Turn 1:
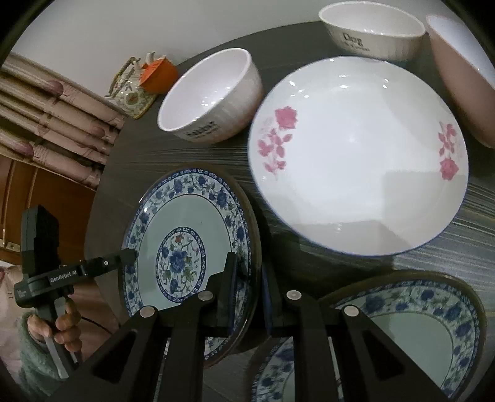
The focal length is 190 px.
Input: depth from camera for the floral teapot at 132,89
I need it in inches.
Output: Depth: 12.1 inches.
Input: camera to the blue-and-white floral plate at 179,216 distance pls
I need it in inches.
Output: It's roughly 7.4 inches from the lens.
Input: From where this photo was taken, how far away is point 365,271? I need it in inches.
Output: It's about 4.2 inches away.
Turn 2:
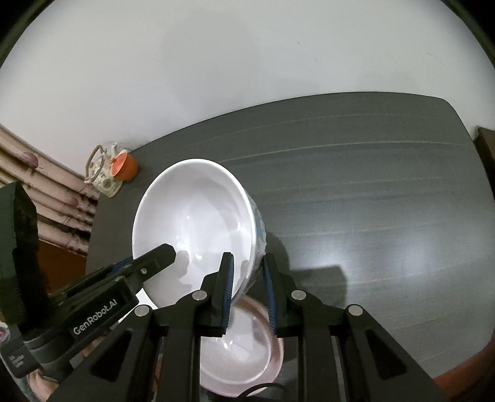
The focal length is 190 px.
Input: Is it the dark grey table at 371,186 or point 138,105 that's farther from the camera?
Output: Probably point 138,105.
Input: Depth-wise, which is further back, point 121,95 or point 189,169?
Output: It's point 121,95.
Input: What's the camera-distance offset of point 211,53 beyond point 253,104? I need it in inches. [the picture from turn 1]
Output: It's 5.8 inches farther away.
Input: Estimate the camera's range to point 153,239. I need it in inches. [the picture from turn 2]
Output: Close to 5.9 inches.
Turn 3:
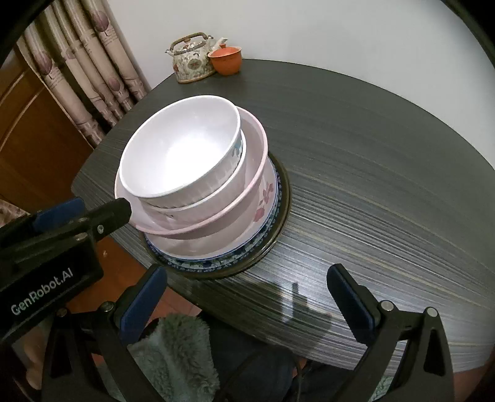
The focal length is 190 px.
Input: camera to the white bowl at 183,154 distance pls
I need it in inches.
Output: 7.1 inches, roughly.
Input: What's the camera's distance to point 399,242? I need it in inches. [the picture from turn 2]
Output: It's about 7.9 inches away.
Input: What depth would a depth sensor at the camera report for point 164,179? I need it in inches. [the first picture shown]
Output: Roughly 7.8 inches.
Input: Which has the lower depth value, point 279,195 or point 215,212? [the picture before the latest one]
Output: It's point 215,212.
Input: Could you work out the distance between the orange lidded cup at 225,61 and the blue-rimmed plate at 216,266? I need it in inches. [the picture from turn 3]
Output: I get 17.6 inches.
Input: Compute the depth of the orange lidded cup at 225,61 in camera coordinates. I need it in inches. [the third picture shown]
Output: Approximately 14.0 inches.
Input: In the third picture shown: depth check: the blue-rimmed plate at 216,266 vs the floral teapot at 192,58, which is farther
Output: The floral teapot is deeper.
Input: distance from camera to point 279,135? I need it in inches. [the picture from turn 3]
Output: About 11.2 inches.
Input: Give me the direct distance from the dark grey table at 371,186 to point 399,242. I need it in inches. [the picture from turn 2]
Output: Around 3.8 inches.
